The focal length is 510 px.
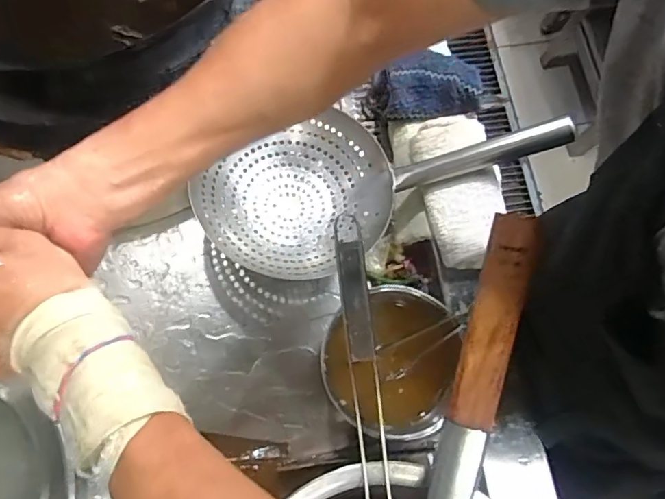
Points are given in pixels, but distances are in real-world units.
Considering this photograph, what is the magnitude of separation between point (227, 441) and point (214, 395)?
55 millimetres

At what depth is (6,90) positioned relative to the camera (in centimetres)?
50.4

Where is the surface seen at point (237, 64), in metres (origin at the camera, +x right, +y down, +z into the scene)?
(-0.065, -0.125, 0.339)

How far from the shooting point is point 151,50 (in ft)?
1.822

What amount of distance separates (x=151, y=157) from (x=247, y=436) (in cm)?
38.6

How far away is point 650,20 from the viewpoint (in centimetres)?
25.1

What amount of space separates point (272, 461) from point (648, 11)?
0.545m

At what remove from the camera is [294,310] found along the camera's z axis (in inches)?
25.78

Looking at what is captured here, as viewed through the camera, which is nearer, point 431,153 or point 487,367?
point 487,367

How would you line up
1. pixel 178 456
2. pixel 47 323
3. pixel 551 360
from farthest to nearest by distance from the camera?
pixel 551 360
pixel 47 323
pixel 178 456

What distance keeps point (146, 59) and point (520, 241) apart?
17.05 inches

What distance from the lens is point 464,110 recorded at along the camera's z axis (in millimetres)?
658

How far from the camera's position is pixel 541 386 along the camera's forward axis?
53.6cm

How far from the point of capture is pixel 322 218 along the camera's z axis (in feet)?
2.146

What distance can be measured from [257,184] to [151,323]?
222 millimetres

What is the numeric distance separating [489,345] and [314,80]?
256 mm

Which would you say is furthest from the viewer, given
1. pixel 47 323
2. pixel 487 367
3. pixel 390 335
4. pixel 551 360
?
pixel 390 335

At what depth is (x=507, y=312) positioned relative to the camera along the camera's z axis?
0.429 metres

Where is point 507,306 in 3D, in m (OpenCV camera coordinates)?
(0.143, 0.047, 0.429)

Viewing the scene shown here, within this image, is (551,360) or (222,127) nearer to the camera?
(222,127)

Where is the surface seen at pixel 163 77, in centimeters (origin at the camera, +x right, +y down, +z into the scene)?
(-19.1, -19.4, 56.0)

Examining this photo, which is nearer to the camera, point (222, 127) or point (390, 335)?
point (222, 127)

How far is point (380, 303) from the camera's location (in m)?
0.617
